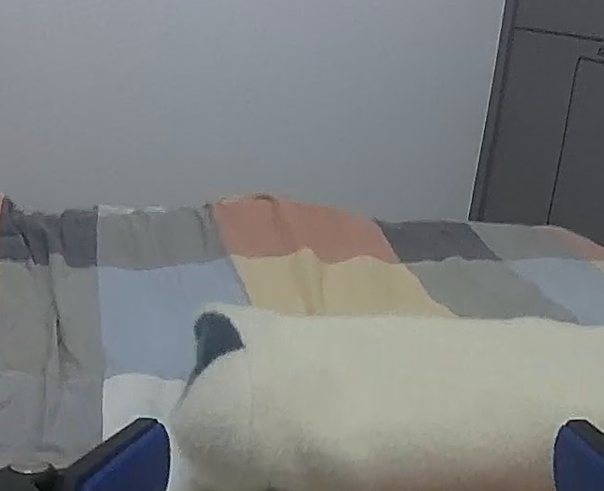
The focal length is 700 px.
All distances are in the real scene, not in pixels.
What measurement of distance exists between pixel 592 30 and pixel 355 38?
24.74 inches

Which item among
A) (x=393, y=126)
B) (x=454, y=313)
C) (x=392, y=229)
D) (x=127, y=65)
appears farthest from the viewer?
(x=393, y=126)

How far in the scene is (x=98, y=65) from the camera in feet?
5.63

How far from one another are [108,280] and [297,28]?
1.24m

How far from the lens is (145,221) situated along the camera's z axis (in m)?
0.90

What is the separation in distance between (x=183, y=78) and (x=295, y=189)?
44.5 centimetres

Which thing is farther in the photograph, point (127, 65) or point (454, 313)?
point (127, 65)

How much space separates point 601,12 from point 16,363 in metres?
1.56

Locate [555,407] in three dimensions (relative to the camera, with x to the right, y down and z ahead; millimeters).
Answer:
(173, 111, 463)

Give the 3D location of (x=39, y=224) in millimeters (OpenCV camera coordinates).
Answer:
(-336, -29, 875)

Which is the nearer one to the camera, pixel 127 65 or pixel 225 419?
pixel 225 419

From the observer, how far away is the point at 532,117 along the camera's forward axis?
1.88 metres

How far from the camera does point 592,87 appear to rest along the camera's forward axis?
1624mm

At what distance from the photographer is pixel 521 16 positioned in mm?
1922

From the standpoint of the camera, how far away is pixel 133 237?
862 mm

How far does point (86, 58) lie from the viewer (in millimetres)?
1700

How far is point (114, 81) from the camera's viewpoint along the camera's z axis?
1.74 m

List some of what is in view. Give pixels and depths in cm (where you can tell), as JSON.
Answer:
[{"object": "patchwork bedspread", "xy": [28, 354], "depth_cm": 60.3}, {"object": "folded cream fleece garment", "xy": [460, 401]}]
